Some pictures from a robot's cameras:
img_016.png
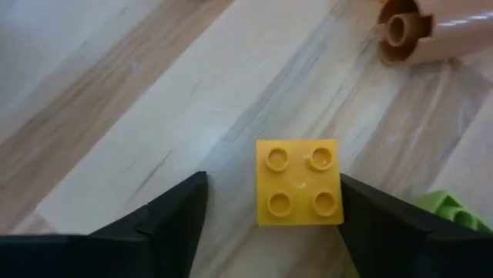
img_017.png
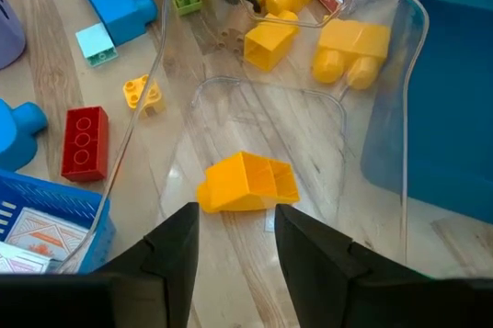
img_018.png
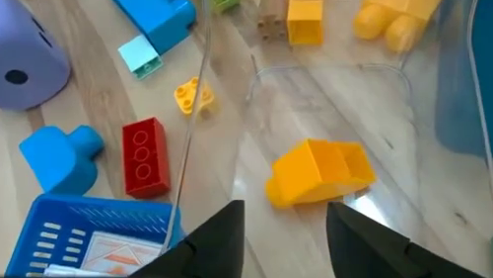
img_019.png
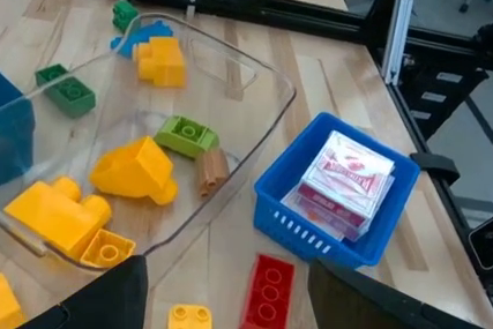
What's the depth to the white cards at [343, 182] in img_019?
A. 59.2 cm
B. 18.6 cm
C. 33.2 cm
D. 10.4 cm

C

